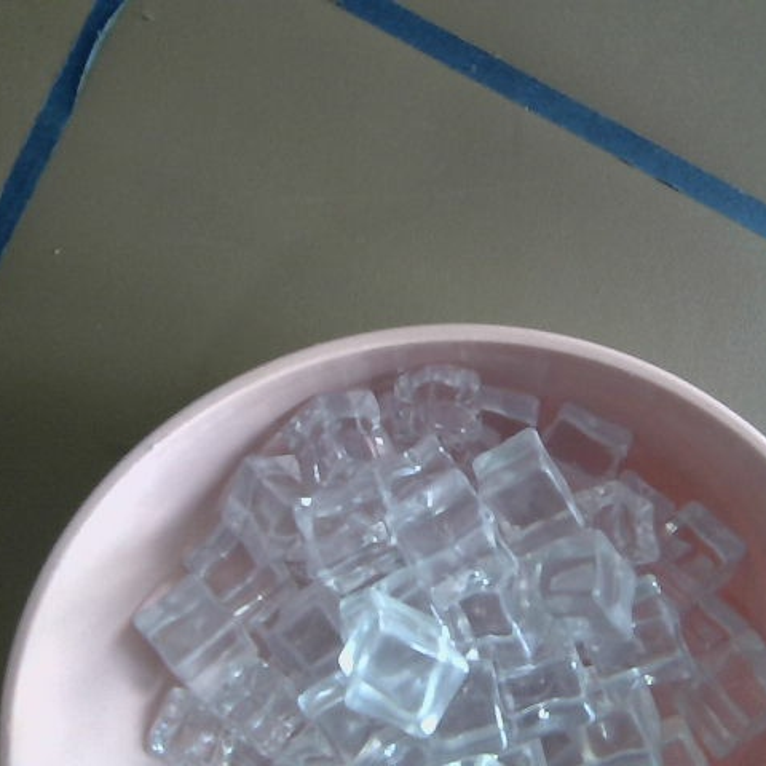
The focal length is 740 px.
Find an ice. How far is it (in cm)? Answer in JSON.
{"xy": [401, 661], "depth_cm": 16.6}
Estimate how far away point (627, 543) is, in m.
0.197
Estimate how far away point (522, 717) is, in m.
0.194
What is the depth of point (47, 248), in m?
0.249
